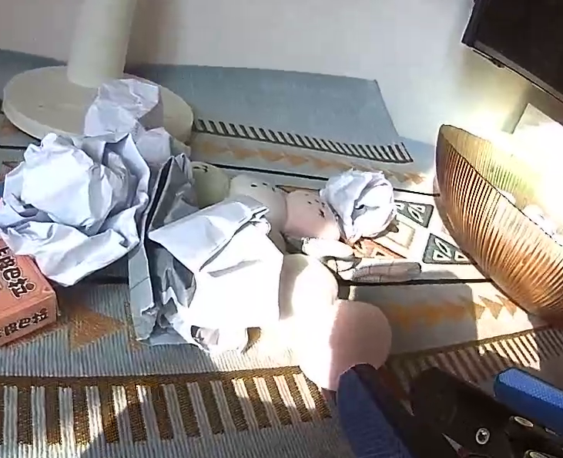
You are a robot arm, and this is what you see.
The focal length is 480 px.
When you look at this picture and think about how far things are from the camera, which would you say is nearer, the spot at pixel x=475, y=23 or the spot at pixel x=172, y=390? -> the spot at pixel x=172, y=390
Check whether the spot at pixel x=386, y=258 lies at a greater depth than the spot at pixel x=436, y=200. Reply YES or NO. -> NO
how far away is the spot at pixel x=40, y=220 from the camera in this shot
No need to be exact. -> around 160mm
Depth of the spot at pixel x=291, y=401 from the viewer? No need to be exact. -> around 202mm
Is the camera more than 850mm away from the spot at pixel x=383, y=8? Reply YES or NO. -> NO
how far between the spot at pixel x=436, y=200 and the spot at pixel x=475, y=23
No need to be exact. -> around 203mm
